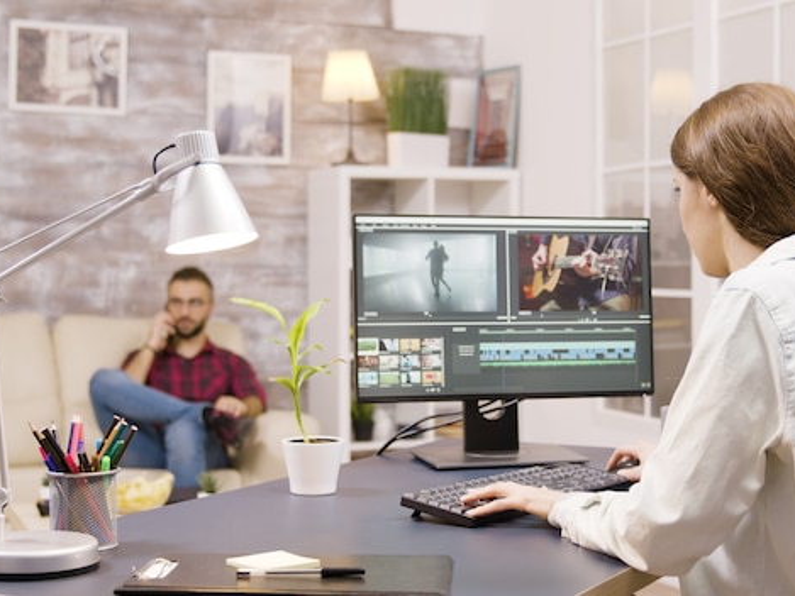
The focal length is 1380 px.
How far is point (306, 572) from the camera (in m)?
1.643
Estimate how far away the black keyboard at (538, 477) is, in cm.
217.2
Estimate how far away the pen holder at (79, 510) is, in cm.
180.9
